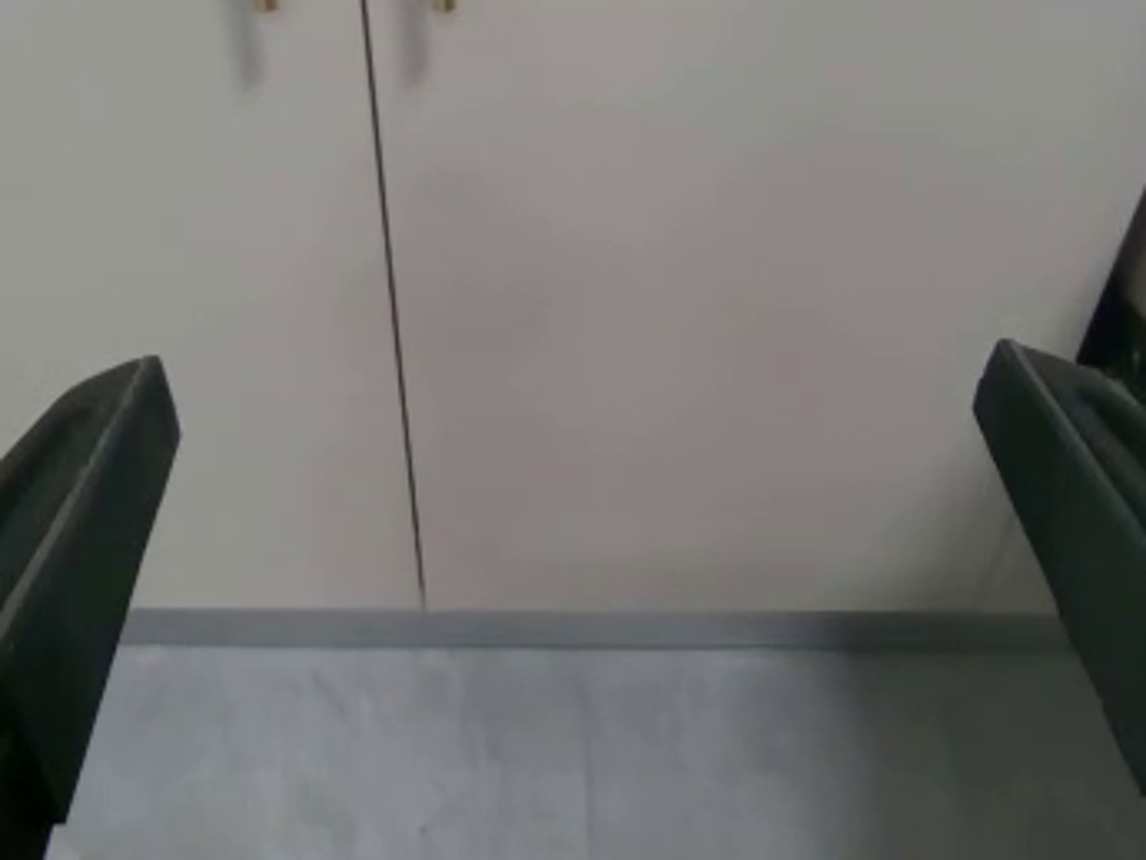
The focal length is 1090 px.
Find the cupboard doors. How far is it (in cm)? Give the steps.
Position in the image: (440, 190)
Edges: (390, 215), (1127, 215)
Size in the image = 1127 - 390 = 737 px
True size ≈ 40.3 cm
Distance from the camera = focal length · true size / size in the image = 1090 · 40.3 / 737 = 59.6 cm
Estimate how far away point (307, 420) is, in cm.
68.8
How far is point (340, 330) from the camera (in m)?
0.642
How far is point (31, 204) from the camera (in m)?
0.582
